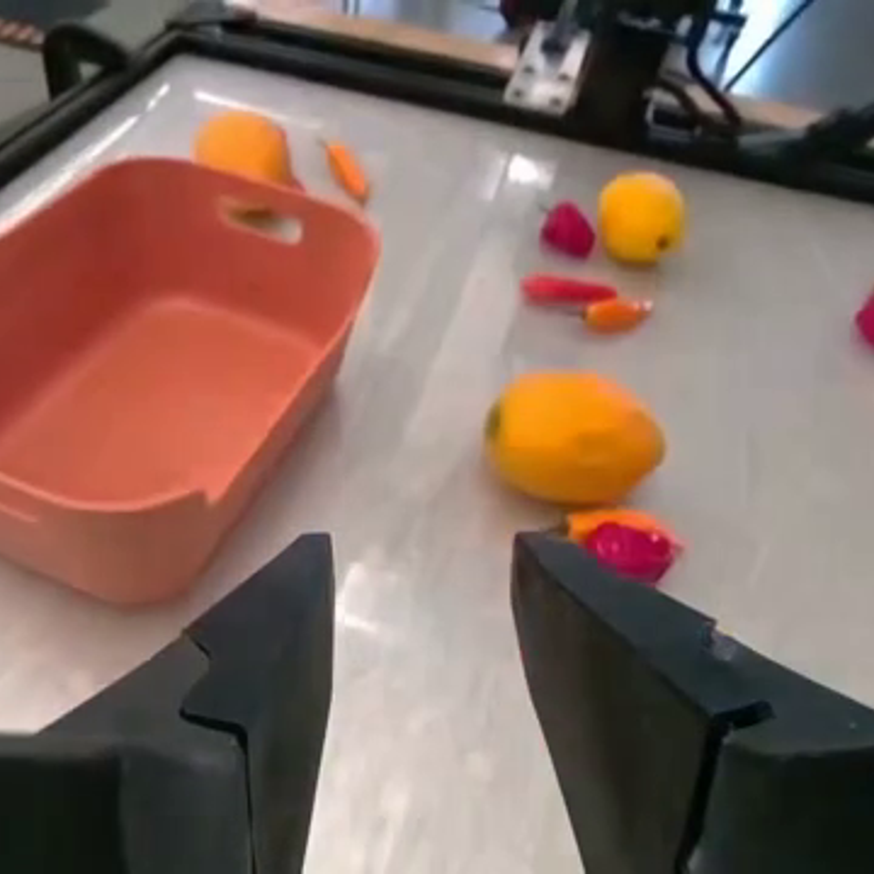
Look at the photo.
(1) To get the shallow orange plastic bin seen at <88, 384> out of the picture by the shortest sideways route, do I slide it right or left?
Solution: left
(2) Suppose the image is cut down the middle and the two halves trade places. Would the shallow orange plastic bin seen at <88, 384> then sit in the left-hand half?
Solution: no
